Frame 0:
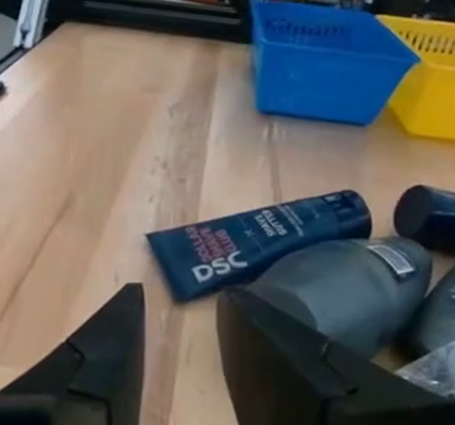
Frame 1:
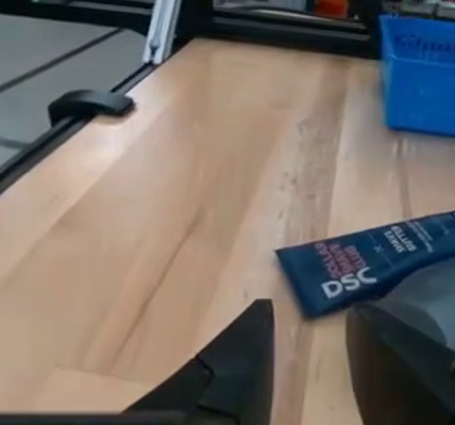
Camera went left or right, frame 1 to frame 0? Right
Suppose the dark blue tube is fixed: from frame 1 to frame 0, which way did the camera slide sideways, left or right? Right
